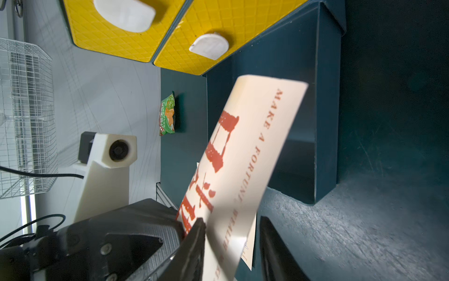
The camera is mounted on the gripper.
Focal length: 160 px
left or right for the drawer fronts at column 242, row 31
right
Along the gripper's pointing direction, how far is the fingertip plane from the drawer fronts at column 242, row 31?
approximately 4.9 in
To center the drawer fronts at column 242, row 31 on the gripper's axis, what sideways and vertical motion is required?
right by 0.5 in / up by 4.2 in
